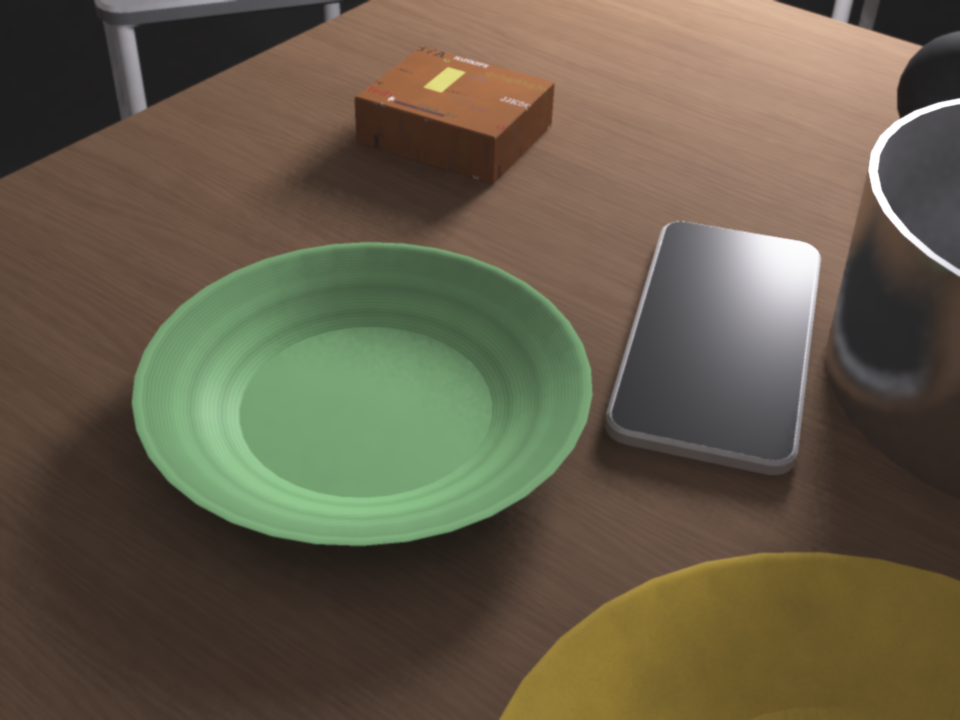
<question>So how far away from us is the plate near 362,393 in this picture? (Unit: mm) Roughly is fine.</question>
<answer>Around 508 mm.</answer>
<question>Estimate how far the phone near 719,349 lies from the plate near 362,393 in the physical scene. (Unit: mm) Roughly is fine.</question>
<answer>The distance is about 156 mm.</answer>
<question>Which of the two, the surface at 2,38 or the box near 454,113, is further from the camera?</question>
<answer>The surface at 2,38 is more distant.</answer>
